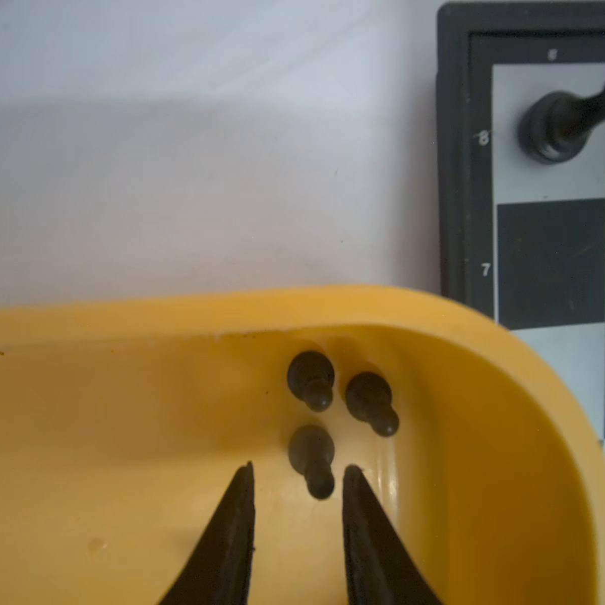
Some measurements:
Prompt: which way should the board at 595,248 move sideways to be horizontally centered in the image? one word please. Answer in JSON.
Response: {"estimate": "left"}

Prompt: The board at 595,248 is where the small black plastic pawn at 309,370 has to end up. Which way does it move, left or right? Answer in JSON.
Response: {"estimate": "right"}

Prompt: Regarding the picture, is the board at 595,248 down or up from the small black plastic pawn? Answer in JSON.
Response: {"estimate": "up"}

